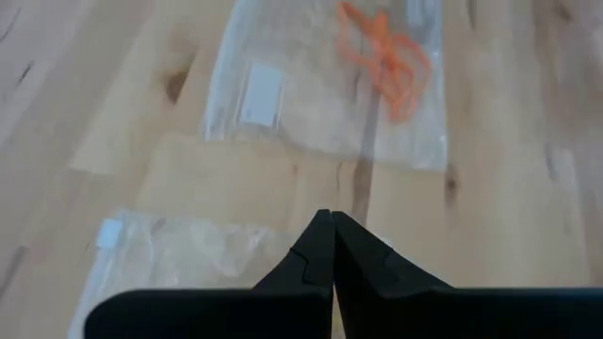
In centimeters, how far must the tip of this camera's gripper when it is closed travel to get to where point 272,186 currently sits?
6.9

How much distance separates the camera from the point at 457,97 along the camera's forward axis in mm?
207

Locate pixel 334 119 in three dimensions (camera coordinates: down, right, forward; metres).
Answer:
(-0.034, 0.019, 0.192)

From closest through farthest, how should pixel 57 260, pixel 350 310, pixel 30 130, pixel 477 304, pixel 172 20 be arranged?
pixel 477 304, pixel 350 310, pixel 57 260, pixel 30 130, pixel 172 20

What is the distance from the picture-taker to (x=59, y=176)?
16.4cm

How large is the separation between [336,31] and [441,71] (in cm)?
8.0

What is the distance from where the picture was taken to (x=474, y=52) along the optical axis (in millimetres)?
224

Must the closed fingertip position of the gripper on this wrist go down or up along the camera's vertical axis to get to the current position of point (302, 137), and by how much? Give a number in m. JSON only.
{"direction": "up", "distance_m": 0.041}

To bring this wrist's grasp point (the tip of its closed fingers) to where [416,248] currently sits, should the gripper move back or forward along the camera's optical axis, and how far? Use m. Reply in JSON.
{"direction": "forward", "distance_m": 0.057}

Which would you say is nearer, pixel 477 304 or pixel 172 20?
pixel 477 304

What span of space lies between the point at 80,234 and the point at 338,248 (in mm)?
143

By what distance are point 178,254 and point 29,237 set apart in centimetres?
7.5

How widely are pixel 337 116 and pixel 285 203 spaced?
66mm

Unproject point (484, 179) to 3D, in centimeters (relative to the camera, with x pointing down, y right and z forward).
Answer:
(0.4, 11.1, 18.5)

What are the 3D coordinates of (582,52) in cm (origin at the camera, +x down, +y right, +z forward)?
(-9.3, 21.4, 23.3)

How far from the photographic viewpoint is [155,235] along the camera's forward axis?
0.157 m

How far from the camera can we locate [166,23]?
0.691 feet

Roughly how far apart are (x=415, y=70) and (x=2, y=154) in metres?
0.255

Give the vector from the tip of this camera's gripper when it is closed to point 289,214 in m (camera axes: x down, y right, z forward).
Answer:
(0.004, -0.018, 0.058)

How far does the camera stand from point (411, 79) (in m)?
0.210

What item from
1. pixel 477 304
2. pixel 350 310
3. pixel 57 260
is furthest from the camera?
pixel 57 260

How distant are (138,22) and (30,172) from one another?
0.388 ft

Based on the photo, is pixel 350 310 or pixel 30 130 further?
pixel 30 130

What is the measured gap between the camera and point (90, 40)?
0.653 ft

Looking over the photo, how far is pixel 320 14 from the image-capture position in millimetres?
226

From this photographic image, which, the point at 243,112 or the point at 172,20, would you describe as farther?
the point at 172,20

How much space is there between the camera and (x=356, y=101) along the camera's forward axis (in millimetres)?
199
